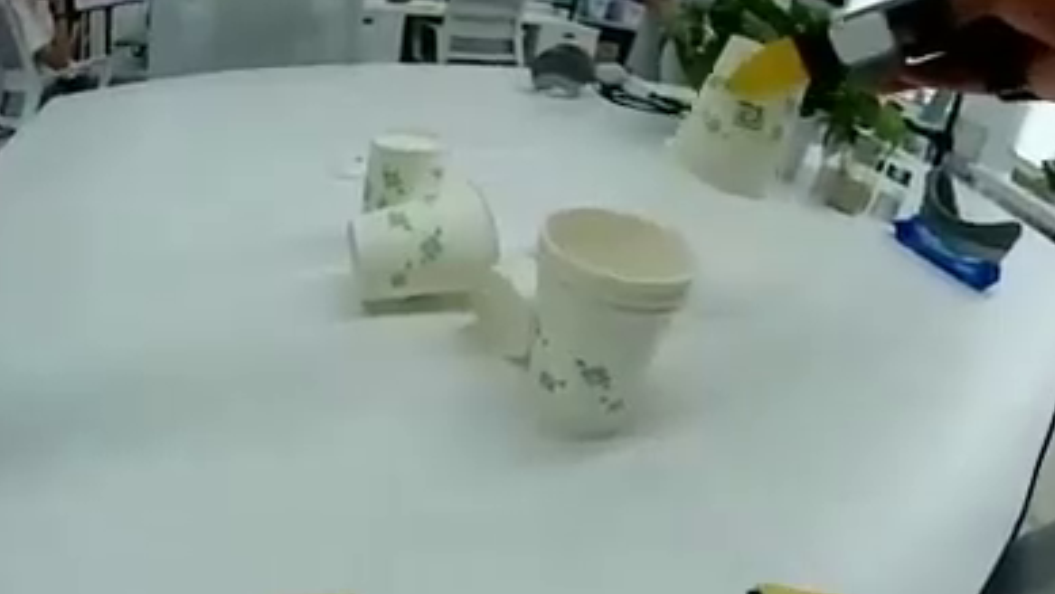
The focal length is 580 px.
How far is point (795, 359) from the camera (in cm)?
39.6
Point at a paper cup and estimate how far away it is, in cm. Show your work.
Location: (427, 245)
Endpoints: (354, 263), (493, 228)
Apparent size = √((493 − 354)² + (263 − 228)²) = 143 px
Physical size ≈ 8.7 cm
Depth = focal length × physical size ÷ apparent size = 580 × 8.7 ÷ 143 = 35.3 cm
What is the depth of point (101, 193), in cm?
41.5
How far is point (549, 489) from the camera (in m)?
0.258
